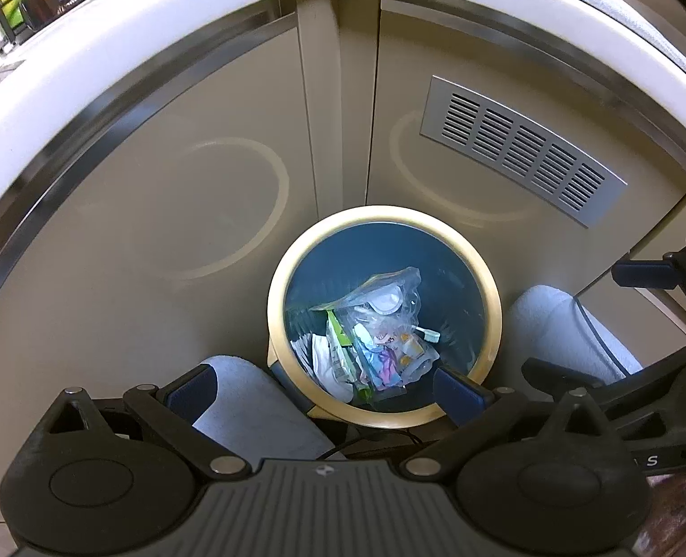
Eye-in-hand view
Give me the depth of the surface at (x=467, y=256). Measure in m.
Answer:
0.414m
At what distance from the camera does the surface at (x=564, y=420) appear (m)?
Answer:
0.070m
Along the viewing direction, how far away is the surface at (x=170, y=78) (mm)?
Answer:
162mm
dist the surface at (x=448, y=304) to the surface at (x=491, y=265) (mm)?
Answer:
89mm
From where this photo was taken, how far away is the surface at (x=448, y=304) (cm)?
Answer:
48.8cm
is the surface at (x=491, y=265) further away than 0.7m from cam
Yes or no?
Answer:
no
